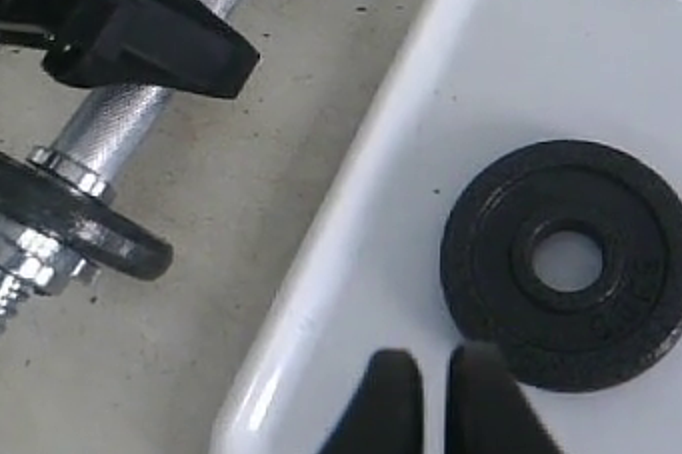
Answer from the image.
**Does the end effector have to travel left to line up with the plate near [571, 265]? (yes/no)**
No.

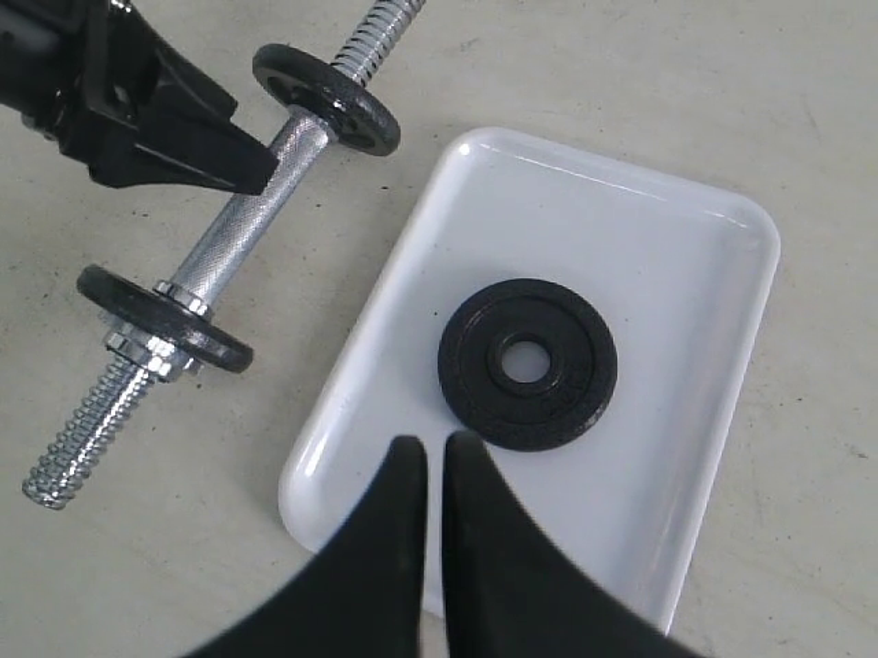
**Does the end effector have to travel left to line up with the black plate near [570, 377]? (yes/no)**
No.

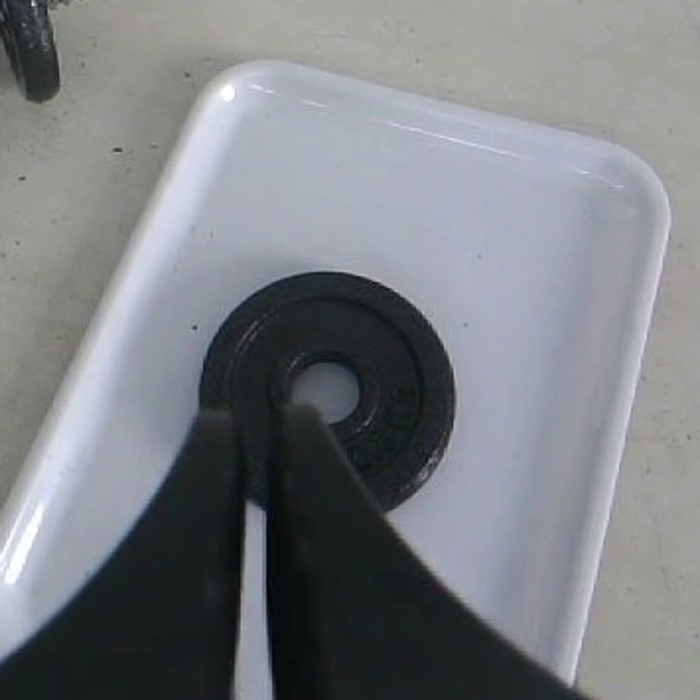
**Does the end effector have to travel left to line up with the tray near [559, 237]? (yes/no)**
No.

